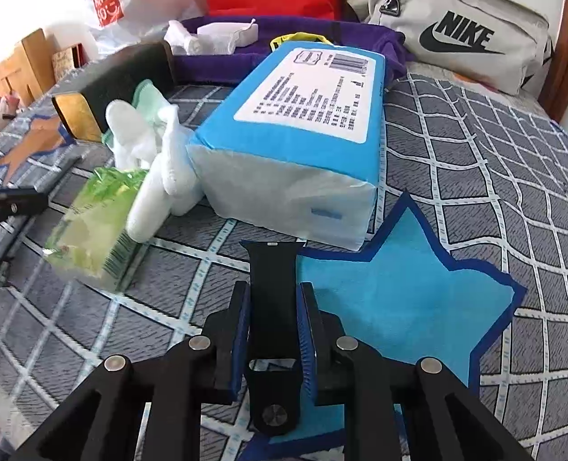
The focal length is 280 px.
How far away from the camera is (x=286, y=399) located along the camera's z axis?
3.87 inches

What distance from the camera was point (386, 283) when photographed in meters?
0.134

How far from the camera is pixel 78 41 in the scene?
545mm

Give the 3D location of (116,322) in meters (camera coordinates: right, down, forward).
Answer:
(-0.089, 0.051, 0.124)

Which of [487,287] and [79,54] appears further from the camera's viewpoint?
[79,54]

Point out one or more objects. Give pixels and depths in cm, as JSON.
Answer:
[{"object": "green tissue pack", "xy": [97, 224], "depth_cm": 12.7}, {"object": "short black strap", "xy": [272, 305], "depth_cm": 11.7}, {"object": "white gloves", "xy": [160, 165], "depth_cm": 14.4}, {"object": "blue tissue pack", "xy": [304, 147], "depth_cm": 11.3}]

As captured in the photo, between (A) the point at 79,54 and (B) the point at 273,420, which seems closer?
(B) the point at 273,420

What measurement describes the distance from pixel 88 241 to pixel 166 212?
4.7cm

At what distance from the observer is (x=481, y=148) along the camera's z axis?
19.2cm

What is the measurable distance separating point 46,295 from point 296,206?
0.172 meters

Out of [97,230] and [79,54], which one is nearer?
[97,230]

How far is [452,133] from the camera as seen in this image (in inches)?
8.32

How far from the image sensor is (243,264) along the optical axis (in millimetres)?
142

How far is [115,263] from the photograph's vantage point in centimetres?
12.8

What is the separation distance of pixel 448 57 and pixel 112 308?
487 mm

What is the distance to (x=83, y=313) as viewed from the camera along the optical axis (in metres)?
0.126

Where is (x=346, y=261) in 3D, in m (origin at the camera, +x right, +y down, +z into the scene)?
(0.032, 0.016, 0.142)

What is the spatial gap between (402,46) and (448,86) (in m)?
0.093
